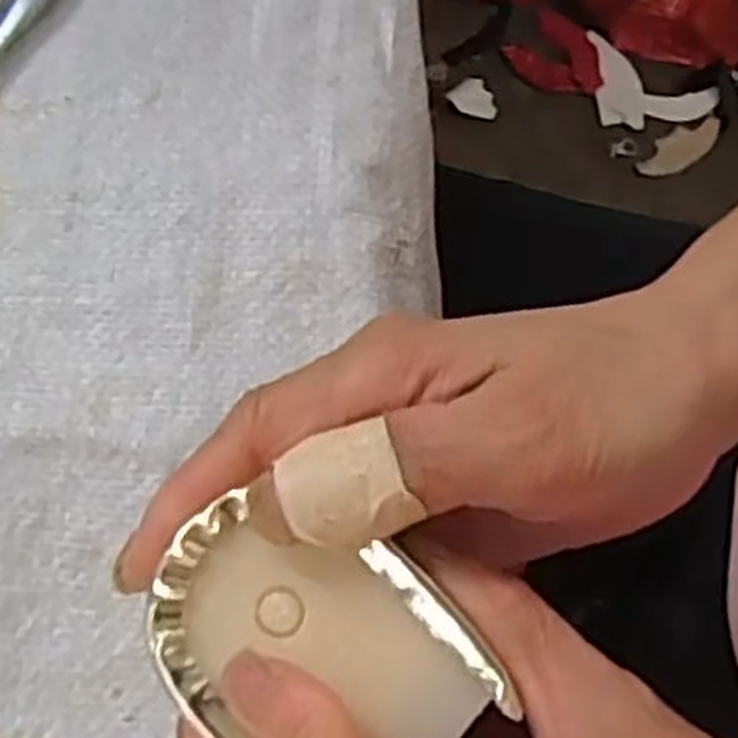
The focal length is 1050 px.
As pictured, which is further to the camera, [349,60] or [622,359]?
[349,60]

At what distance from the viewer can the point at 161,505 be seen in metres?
0.218

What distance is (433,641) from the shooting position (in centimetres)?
21.2

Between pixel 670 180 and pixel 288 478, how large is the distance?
3.270ft

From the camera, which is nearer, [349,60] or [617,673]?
[617,673]

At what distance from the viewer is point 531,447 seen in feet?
0.667

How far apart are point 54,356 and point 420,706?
164 millimetres

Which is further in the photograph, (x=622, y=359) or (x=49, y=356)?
(x=49, y=356)

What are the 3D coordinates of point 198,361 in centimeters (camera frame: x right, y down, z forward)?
(-5.1, -0.3, 31.5)

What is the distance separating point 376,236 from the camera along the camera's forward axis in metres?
0.326

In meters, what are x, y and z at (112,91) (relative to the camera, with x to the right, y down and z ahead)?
(-0.086, -0.093, 0.341)

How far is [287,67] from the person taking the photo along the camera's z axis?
34.2 cm

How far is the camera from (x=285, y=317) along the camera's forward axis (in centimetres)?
31.9

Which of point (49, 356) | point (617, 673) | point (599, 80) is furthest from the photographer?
point (599, 80)

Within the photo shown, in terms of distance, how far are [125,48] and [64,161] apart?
0.046m

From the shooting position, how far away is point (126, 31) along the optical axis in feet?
1.139

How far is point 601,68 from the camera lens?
1142 mm

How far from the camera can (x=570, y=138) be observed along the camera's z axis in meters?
1.130

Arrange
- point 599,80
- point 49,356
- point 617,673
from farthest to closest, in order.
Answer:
point 599,80 > point 49,356 > point 617,673

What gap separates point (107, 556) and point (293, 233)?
0.109m

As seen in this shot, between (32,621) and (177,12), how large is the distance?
20.0 cm

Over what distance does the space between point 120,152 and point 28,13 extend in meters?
0.063

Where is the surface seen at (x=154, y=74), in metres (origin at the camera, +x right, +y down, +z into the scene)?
(-0.072, -0.099, 0.342)
